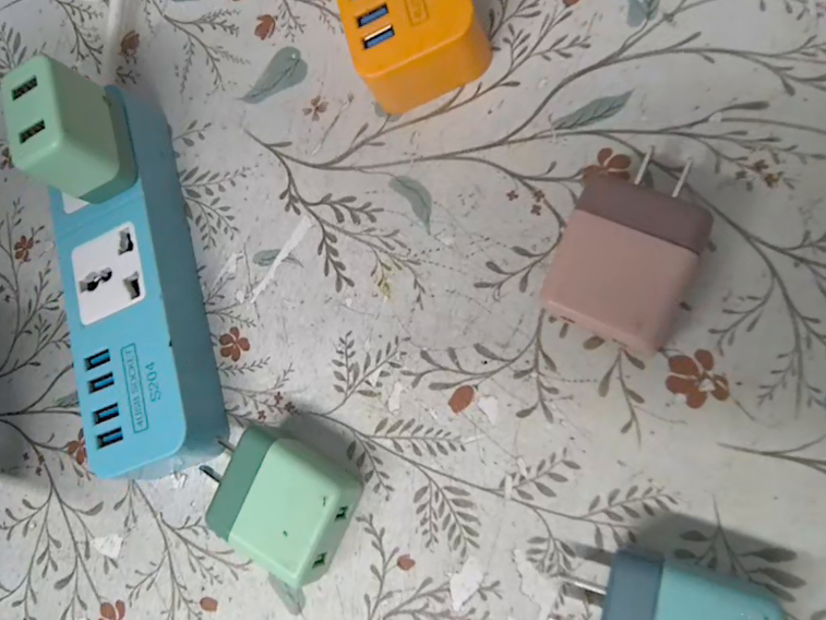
[request] If a finger tracing straight across the picture must touch the blue power strip at 144,348 before the teal plug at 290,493, does it start from the left or right?
[reply] Left.
[request] Viewing this photo the right way up, on which side of the blue power strip at 144,348 does the teal plug appear: left or right?
[reply] Right.
